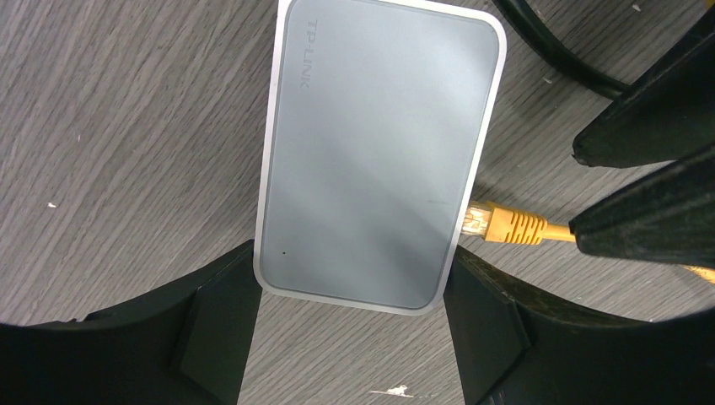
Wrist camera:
- Need the closer of point (114, 323) and point (615, 119) to the camera.
- point (114, 323)
- Need the closer of point (45, 143) and point (120, 329) to the camera.
- point (120, 329)
- Need the closer of point (29, 353) and point (66, 59) to the camera.
- point (29, 353)
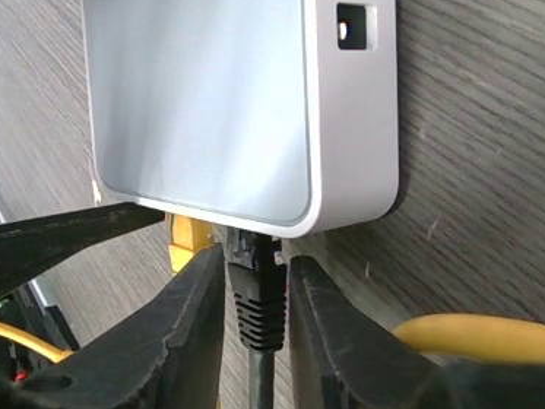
- Need the closer of point (462, 21) and point (227, 176) to the camera.
- point (462, 21)
- Need the closer of point (41, 107) and point (539, 113) to the camera.
- point (539, 113)
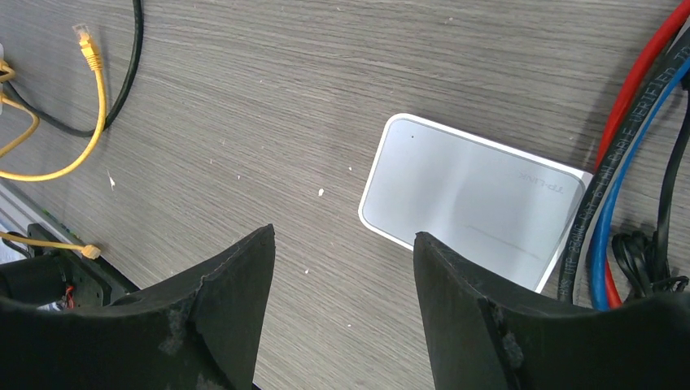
- Need the closer of point (389, 140) and point (467, 289) to the camera.
- point (467, 289)
- Need the closer of point (596, 96) and point (360, 178) to the camera.
- point (596, 96)
